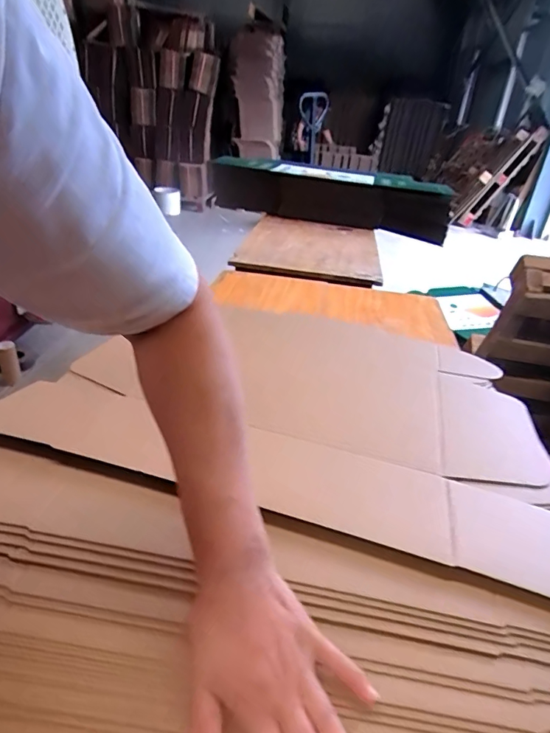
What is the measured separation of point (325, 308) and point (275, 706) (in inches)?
37.04

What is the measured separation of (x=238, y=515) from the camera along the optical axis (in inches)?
13.63

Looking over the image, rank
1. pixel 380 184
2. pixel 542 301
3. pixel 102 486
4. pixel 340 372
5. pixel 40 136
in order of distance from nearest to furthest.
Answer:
pixel 40 136 < pixel 102 486 < pixel 340 372 < pixel 542 301 < pixel 380 184

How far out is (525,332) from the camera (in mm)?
1267

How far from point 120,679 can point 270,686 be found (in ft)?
0.37

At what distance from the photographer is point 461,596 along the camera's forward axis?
39.5 centimetres

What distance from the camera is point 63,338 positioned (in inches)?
81.48

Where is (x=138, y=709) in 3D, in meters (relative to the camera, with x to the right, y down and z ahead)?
(-0.097, 0.242, 0.321)

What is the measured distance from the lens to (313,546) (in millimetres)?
418

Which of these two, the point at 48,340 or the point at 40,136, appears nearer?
the point at 40,136

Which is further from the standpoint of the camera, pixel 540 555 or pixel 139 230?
pixel 540 555

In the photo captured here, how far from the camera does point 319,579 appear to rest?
391mm

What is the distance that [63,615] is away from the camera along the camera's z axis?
0.36 m

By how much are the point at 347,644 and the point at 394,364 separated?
1.892ft

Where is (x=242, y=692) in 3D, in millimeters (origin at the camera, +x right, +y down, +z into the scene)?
(-22, 223, 312)

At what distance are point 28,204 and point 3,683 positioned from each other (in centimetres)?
33.5

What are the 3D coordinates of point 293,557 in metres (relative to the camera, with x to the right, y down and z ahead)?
(0.016, 0.168, 0.402)

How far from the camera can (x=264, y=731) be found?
0.999ft

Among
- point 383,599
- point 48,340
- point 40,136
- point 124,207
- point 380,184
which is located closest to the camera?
point 40,136

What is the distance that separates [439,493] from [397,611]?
173 millimetres

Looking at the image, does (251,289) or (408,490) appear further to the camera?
(251,289)

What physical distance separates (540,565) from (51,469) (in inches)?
20.63

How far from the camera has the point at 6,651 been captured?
34.4cm
